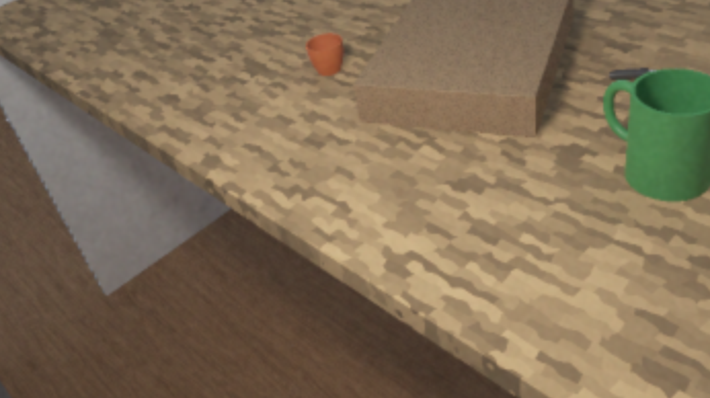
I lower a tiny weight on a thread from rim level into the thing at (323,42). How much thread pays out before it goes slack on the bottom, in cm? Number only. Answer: 3.1
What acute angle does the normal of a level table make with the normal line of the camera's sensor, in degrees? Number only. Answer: 50
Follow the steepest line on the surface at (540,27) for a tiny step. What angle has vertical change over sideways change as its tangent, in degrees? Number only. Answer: 0
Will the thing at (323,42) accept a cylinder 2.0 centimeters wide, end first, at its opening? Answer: yes
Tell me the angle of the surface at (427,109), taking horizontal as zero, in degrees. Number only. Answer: 90
